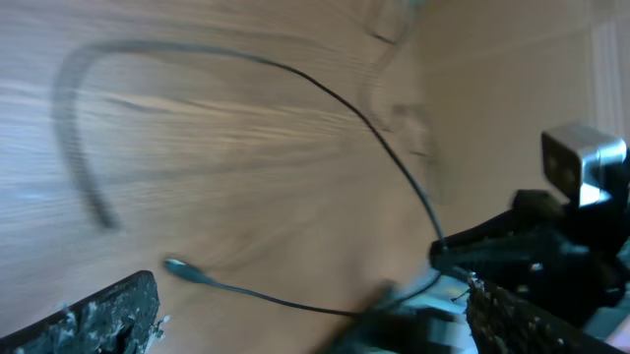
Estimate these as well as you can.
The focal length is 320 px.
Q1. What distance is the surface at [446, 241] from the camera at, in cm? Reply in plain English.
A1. The depth of the surface at [446, 241] is 22.7 cm.

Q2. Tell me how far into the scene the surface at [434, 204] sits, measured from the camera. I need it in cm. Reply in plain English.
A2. The range from the camera to the surface at [434, 204] is 98.5 cm.

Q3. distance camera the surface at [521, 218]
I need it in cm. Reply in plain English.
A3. From the viewpoint of this photo, the surface at [521, 218] is 22.2 cm away.

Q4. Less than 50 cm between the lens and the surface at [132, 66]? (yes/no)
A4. Yes.

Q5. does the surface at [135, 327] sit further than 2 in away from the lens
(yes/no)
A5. Yes.

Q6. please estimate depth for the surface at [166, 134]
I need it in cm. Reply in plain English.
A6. Looking through the camera, the surface at [166, 134] is about 31.6 cm away.

